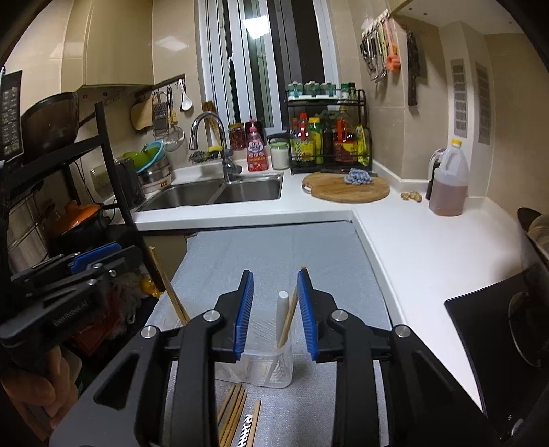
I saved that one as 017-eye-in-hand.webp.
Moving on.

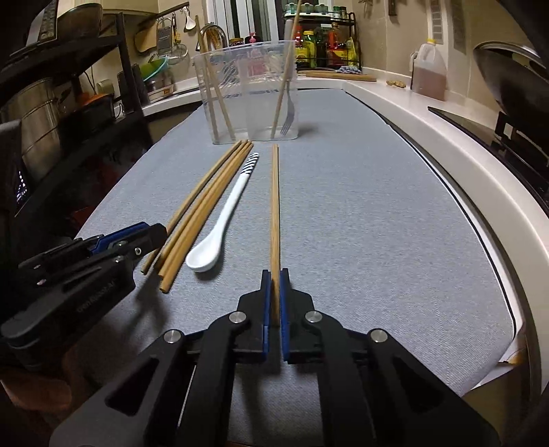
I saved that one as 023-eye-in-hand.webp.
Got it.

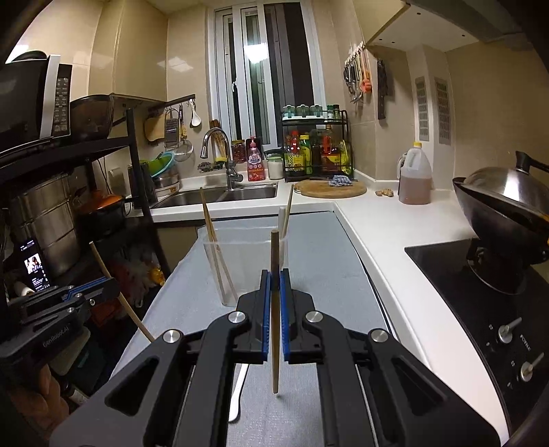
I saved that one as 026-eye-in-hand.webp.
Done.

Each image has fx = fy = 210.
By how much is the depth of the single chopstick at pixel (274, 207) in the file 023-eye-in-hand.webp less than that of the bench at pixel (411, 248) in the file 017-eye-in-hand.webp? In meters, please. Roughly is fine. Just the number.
0.24
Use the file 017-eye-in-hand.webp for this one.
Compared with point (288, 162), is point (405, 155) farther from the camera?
no
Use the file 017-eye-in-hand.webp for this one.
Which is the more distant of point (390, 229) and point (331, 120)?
point (331, 120)
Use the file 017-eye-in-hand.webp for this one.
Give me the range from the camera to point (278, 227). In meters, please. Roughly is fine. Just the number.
0.66
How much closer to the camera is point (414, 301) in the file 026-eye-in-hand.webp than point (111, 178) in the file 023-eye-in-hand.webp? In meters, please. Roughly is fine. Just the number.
0.34
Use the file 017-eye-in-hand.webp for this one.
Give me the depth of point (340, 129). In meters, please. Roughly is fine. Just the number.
0.89
